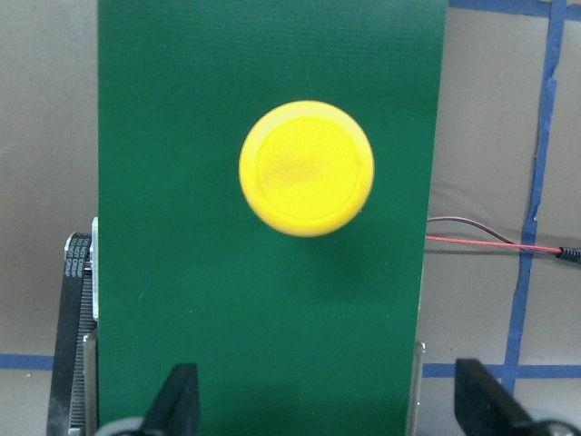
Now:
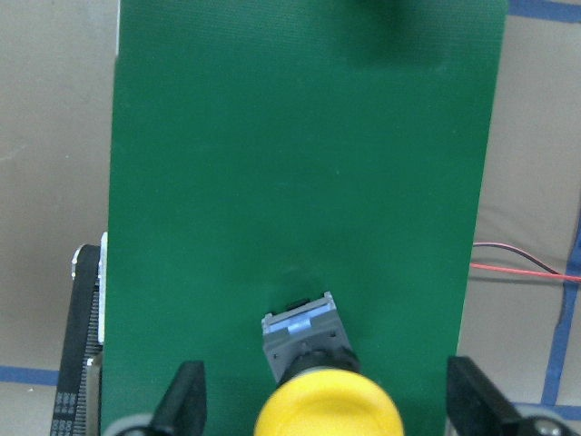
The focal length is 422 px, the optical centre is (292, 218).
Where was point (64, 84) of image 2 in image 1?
[49, 84]
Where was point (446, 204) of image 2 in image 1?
[401, 180]
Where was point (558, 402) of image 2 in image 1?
[520, 362]
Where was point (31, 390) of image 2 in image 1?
[28, 375]
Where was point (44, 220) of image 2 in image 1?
[35, 213]
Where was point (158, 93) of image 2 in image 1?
[139, 88]
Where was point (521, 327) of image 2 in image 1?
[483, 294]
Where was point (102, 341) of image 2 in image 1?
[96, 320]
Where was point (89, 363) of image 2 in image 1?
[85, 340]
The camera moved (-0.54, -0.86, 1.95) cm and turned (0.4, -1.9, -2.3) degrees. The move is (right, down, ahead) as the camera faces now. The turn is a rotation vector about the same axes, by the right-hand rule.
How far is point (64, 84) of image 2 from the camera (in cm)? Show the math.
Match in image 1: (49, 84)
Lens distortion: small
Corrected for the turn = (49, 84) rotated by (-0.4, 1.9, 2.3) degrees = (73, 80)
Parallax in x = 73 - 64 = 9 px, too small to triangulate
Depth by eye: about 23.0 cm
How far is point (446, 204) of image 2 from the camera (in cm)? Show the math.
Match in image 1: (401, 180)
Lens distortion: small
Corrected for the turn = (401, 180) rotated by (-0.4, 1.9, 2.3) degrees = (417, 187)
Parallax in x = 417 - 446 = -29 px
Pixels from centre = 417 - 292 = 125 px
Depth = (focal length * move right - pixels from centre * move ahead) / parallax = (422 * (-0.54) - 125 * 1.95) / (-29) = (-227.88 - 243.75) / (-29) = -471.63 / (-29) = 16.3 cm
